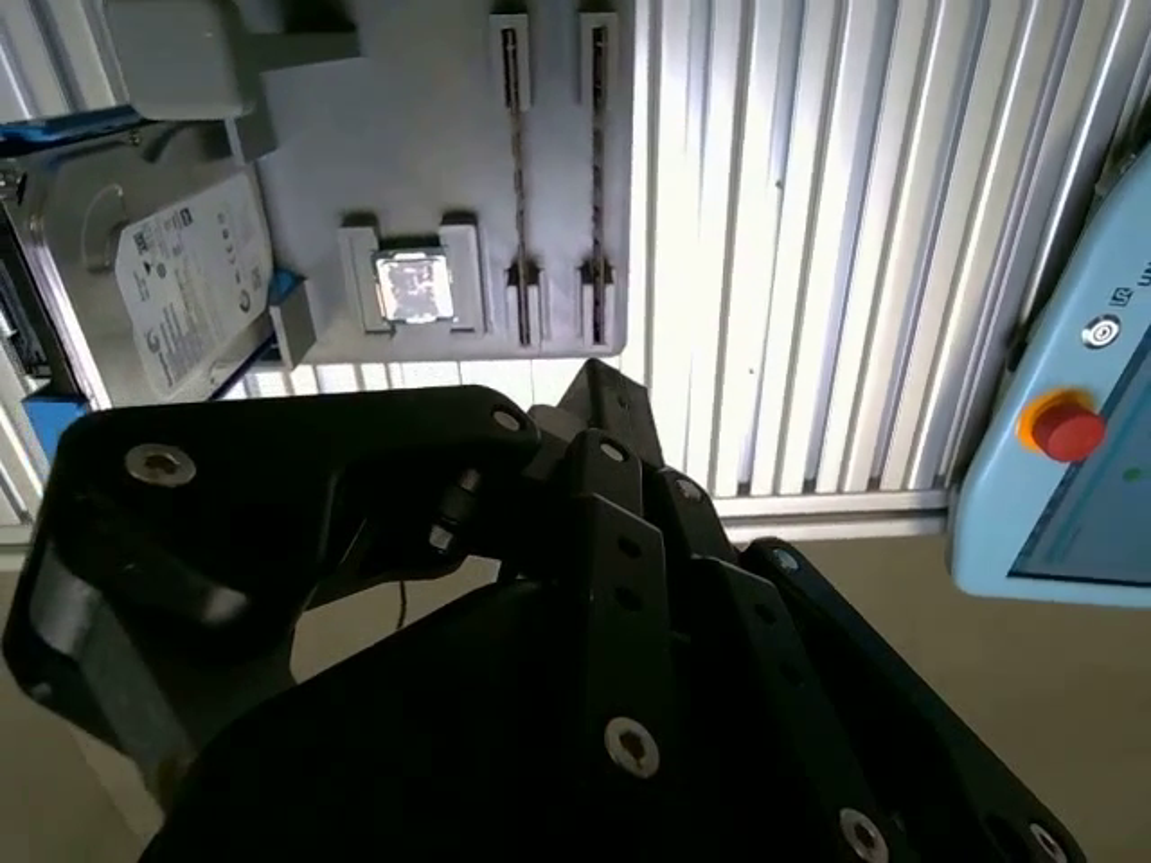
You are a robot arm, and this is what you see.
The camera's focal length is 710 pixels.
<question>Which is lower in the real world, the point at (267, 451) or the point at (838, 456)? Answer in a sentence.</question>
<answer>The point at (838, 456) is lower.</answer>
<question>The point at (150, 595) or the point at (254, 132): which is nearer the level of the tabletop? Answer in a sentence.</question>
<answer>It's the point at (254, 132).</answer>
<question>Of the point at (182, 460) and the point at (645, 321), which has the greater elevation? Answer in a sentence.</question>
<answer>It's the point at (182, 460).</answer>
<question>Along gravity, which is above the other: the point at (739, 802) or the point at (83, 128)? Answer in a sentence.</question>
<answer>It's the point at (739, 802).</answer>
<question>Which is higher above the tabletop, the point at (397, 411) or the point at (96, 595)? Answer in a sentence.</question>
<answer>It's the point at (96, 595).</answer>
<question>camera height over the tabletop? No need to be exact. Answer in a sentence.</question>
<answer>The camera is at 34 cm.</answer>
